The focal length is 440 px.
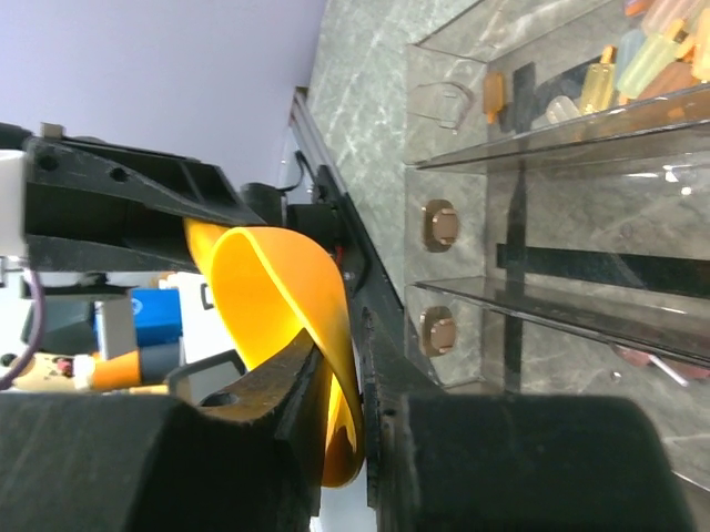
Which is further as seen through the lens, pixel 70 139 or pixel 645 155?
pixel 70 139

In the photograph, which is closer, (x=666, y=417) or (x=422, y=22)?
(x=666, y=417)

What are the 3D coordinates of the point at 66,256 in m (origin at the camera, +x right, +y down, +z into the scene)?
(-0.165, -0.004, 0.240)

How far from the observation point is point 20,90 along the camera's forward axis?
1.961 ft

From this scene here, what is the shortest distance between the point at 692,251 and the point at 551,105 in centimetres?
11.7

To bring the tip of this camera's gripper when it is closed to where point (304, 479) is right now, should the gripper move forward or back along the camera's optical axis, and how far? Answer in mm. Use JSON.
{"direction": "back", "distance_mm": 69}

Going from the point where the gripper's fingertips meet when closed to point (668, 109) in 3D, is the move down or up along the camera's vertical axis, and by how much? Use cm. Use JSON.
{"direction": "up", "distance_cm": 7.3}

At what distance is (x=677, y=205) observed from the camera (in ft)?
0.66

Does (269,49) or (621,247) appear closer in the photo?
(621,247)

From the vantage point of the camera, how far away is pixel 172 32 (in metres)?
0.61

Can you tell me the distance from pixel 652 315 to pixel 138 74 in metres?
0.70

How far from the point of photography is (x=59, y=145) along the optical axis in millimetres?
225

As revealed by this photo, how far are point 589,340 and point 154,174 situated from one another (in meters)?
0.27

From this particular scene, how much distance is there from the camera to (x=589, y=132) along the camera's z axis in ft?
0.59

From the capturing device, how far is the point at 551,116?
0.864 ft

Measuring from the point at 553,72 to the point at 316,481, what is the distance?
263 mm

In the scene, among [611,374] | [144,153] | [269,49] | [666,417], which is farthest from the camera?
[269,49]

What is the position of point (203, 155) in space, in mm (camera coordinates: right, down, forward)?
(-283, -191, 771)

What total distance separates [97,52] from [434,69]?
1.775ft

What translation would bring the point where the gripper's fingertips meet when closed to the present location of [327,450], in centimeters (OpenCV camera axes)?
(-0.5, 3.4, -2.7)

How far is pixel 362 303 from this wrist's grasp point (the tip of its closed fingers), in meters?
0.38

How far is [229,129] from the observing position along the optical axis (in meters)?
0.75

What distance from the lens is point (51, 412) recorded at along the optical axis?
3.3 centimetres

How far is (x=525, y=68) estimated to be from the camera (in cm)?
28.2

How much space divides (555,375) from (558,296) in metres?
0.05

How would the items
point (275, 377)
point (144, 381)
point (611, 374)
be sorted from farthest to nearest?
point (144, 381)
point (611, 374)
point (275, 377)

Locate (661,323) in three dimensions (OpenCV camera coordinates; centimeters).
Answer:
(14.5, 2.9, 21.1)
